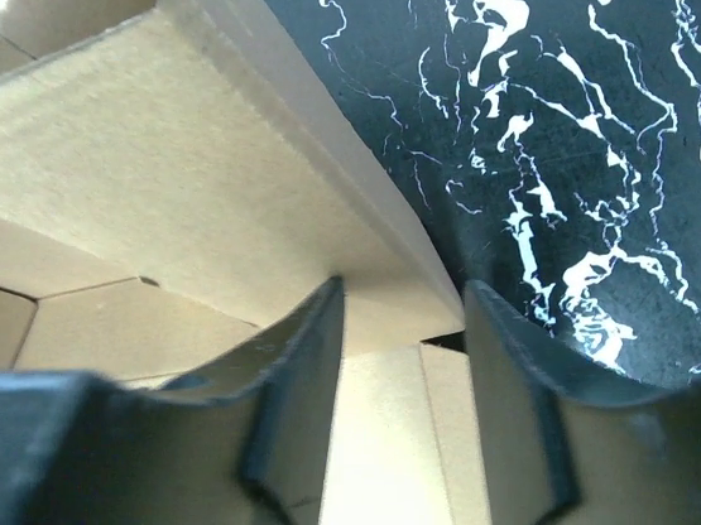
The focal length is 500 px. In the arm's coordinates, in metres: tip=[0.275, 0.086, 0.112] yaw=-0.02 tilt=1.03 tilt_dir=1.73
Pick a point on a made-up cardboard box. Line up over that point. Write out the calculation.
Made-up cardboard box: at (190, 183)
Spot straight below the gripper: (462, 291)
Error right in the picture ≈ -0.031 m
Error up in the picture ≈ 0.023 m
Picture right, in the arm's axes = (cos(yaw), sin(yaw)) = (cos(-0.02), sin(-0.02)) = (1.000, -0.020)
Picture up, in the arm's axes = (-sin(yaw), cos(yaw)) = (0.020, 1.000)
Move = error right · picture right + error up · picture up = -0.031 · (1.000, -0.020) + 0.023 · (0.020, 1.000) = (-0.031, 0.024) m
Goal = tip + move = (0.275, 0.086) + (-0.031, 0.024) = (0.244, 0.110) m
Distance to move = √((-0.031)² + 0.024²) = 0.039 m
Already lined up (within 0.02 m)? 0.039 ≥ 0.02, so no
